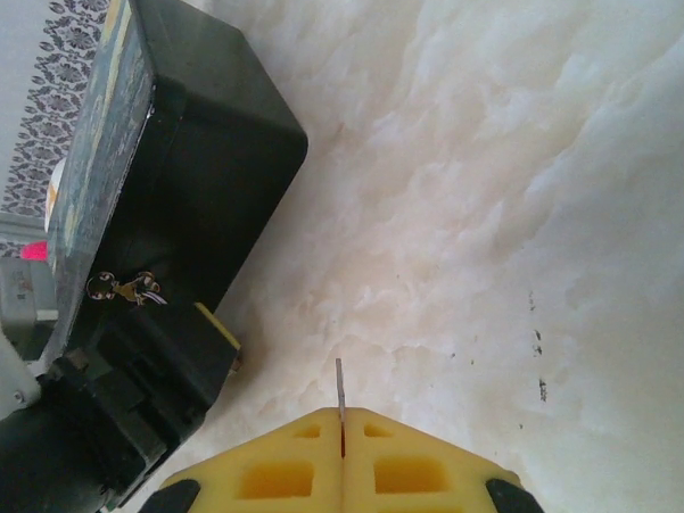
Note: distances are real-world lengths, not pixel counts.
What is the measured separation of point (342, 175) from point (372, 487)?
0.580ft

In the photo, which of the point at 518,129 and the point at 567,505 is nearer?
the point at 567,505

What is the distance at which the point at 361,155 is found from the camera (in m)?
0.214

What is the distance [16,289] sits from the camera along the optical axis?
0.219m

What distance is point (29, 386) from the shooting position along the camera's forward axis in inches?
7.31

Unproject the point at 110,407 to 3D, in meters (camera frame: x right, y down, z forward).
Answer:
(-0.094, 0.061, 0.178)

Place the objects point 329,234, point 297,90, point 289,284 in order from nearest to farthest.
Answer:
point 329,234
point 289,284
point 297,90

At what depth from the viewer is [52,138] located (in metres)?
0.670

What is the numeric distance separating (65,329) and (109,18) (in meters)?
0.204

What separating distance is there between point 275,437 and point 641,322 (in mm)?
100

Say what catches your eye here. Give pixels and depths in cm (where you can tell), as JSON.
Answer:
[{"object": "box", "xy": [166, 156], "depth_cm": 21.2}, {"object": "key", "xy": [340, 386]}]

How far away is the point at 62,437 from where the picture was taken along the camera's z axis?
17.7 centimetres

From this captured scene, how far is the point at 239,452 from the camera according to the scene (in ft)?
0.235

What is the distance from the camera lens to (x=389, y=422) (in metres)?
0.082

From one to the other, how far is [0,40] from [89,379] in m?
0.546

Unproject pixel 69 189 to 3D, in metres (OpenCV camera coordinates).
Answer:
(-0.205, -0.051, 0.334)

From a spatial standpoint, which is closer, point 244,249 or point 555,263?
point 555,263

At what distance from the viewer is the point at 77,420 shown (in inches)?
7.23
